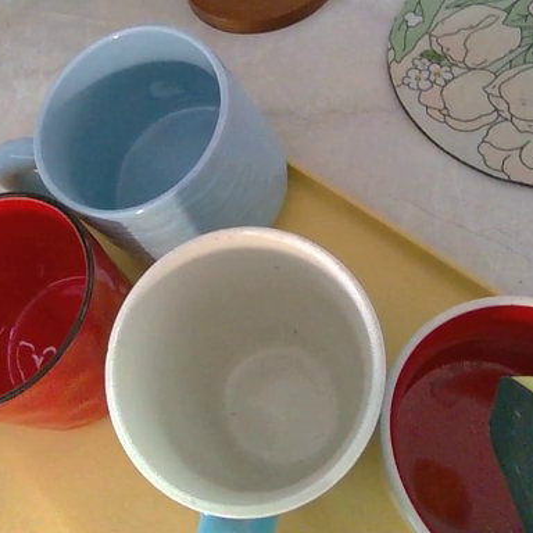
(1) In this gripper camera view, is the blue cup at x=153, y=143 narrow enough to fit between fingers that open to 300 millimeters?
1: No 2: Yes
Solution: 2
(2) The floral coaster at x=529, y=50 is where the red cup at x=7, y=296 has to end up. Which way does it move, left or right?
1: right 2: left
Solution: 1
(3) Going by the photo, to move the blue cup at x=153, y=143 to where the floral coaster at x=529, y=50 is, would you go right or left?
1: right 2: left
Solution: 1
(4) If the floral coaster at x=529, y=50 were slid to the red cup at x=7, y=296, which way would it move in the image, down or up?
1: up 2: down
Solution: 2
(5) can you tell me if the blue cup at x=153, y=143 is down or up from the red cup at x=7, y=296 in the picture?
1: up 2: down
Solution: 1
